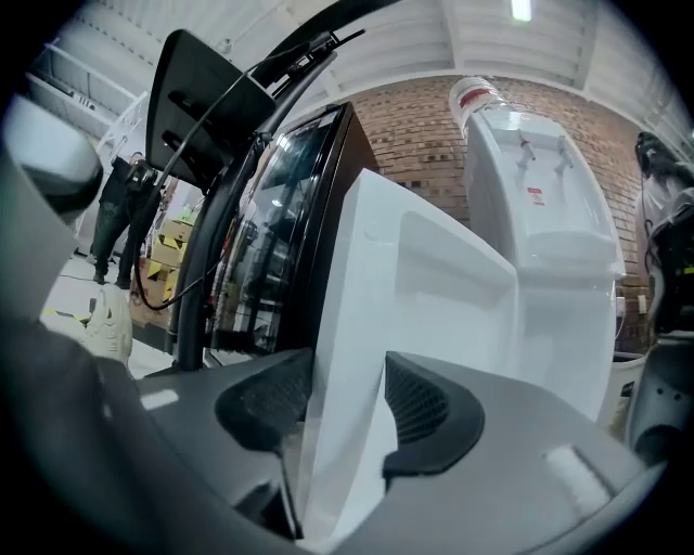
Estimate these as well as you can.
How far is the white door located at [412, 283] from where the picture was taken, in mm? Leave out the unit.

124

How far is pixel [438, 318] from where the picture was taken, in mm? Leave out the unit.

130

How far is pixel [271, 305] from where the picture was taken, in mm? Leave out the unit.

331

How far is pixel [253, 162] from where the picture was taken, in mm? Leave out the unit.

269

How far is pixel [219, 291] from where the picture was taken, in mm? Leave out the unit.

451

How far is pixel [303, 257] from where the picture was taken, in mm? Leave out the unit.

328

